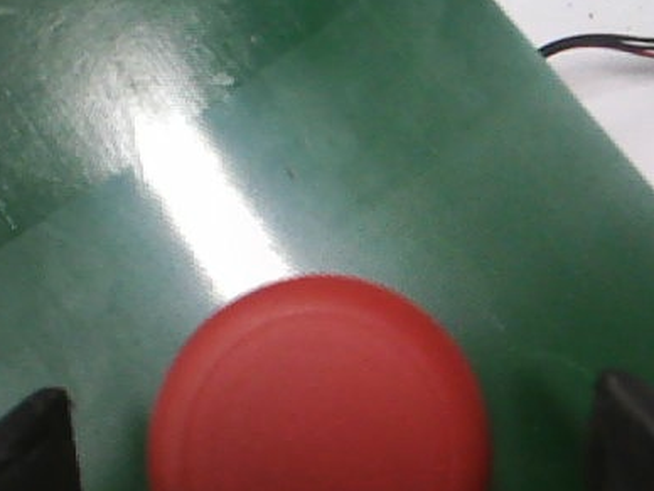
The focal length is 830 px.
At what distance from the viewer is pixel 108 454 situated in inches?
6.34

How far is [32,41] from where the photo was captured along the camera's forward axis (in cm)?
17.7

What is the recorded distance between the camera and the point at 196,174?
0.17 metres

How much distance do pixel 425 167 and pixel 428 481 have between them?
7.9cm

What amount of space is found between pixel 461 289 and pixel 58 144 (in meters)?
0.09

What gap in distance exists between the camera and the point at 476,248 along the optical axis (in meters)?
0.17

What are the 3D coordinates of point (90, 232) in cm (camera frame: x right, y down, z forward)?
(-4.8, -0.3, 16.9)

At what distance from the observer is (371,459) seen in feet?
0.35

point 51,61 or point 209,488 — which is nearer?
point 209,488

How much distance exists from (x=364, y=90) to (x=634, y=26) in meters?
0.12

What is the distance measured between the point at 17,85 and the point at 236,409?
0.331ft

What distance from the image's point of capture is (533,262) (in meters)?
0.17

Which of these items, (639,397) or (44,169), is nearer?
(639,397)

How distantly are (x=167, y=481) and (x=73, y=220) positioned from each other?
0.250 feet

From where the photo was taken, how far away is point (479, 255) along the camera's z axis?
0.17 meters

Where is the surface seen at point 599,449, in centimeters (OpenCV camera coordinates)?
(3.6, 2.7, 11.3)

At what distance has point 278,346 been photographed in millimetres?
111

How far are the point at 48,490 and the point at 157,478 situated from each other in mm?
14

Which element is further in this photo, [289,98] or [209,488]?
[289,98]

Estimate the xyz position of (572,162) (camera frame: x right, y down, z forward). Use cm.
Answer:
(5.0, -1.7, 17.0)

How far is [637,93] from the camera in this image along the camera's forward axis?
0.25 meters
